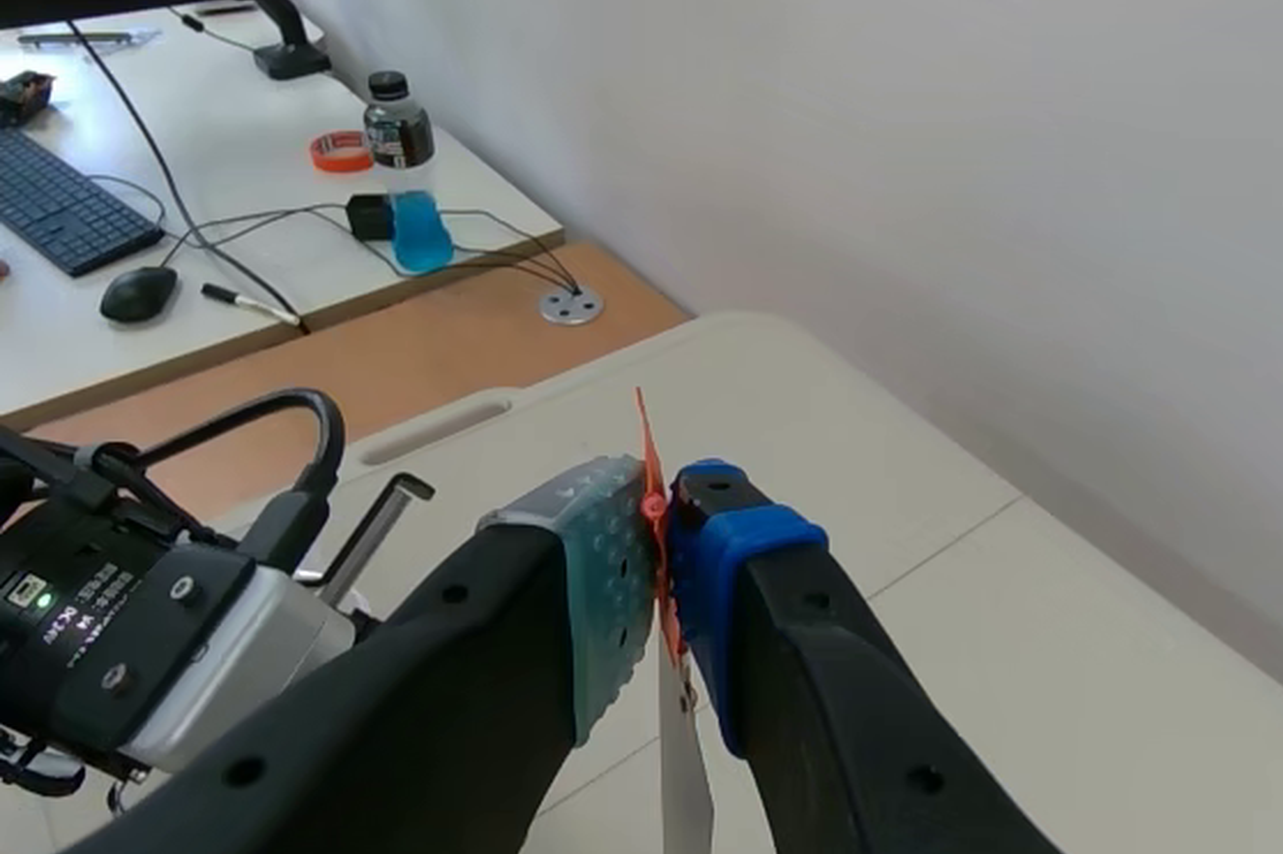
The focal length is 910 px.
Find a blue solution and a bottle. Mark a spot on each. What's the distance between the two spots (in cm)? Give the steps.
Blue solution: pixel (422, 238), depth: about 106.5 cm
Bottle: pixel (397, 123), depth: about 95.0 cm
Gap in the image plane: about 9.4 cm
Depth gap = 106.5 - 95.0 = 11.5 cm
Straight-line distance = sqrt(gap in the image plane^2 + depth gap^2) = sqrt(9.4^2 + 11.5^2) = 14.9 cm
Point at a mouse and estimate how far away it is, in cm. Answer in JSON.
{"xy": [134, 295], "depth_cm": 97.9}
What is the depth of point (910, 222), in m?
0.730
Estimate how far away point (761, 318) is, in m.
0.688
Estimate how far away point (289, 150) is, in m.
1.266
